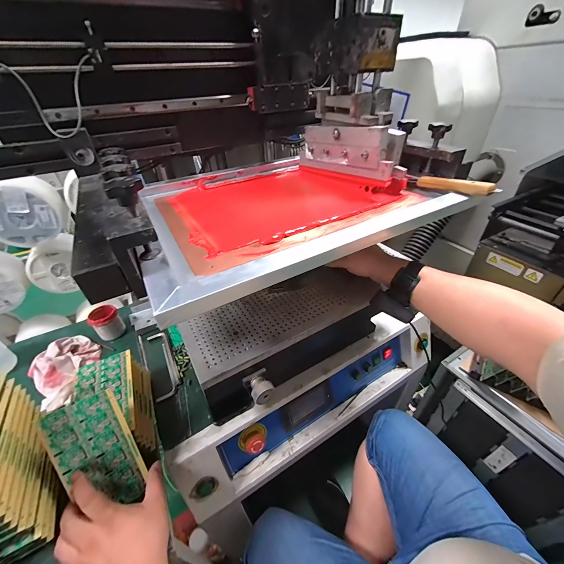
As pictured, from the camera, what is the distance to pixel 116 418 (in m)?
0.395

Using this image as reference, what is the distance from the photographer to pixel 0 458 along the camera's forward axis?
0.344 meters

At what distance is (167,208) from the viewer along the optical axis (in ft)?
1.554

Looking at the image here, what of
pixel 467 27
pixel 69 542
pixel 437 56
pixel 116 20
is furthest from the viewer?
pixel 467 27

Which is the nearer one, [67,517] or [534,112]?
[67,517]

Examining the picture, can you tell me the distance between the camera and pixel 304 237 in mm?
359

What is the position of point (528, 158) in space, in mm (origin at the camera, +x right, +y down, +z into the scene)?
(822, -413, 876)

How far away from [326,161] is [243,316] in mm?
348

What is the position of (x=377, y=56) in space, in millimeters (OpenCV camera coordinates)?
(143, -339, 396)

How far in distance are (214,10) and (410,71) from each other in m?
0.665

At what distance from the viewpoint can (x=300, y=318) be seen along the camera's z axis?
0.462 m

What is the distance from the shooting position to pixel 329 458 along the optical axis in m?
1.069

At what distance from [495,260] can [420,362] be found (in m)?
0.460

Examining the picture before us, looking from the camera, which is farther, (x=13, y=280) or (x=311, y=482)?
(x=311, y=482)

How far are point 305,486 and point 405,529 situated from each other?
60.1 centimetres

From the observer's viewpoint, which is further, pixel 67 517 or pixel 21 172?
pixel 21 172

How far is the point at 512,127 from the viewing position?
868 millimetres

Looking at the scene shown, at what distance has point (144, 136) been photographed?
53.6 cm

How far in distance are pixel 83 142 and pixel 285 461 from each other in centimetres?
75.6

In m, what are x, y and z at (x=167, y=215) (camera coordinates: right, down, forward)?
(-0.195, -0.113, 0.449)

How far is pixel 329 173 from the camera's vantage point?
0.541 meters

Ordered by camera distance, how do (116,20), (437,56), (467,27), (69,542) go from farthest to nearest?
(467,27) > (437,56) > (116,20) > (69,542)

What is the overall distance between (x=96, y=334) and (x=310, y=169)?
677mm
